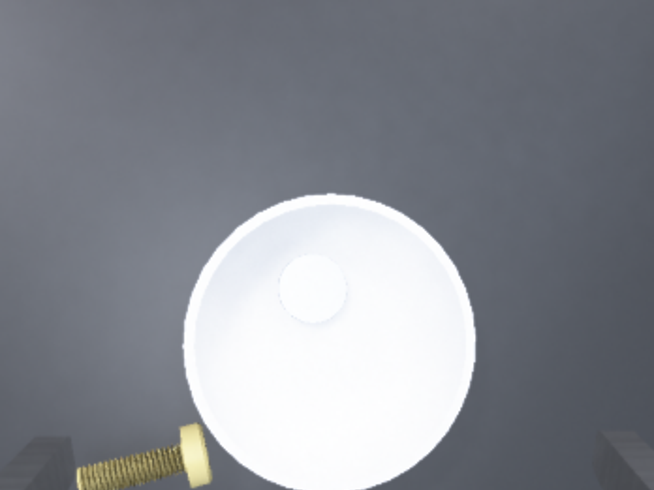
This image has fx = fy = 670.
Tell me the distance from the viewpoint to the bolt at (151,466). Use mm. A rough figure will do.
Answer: 203 mm.
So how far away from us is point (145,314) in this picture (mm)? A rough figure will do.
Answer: 221 mm.
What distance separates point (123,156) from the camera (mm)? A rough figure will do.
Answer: 225 mm.
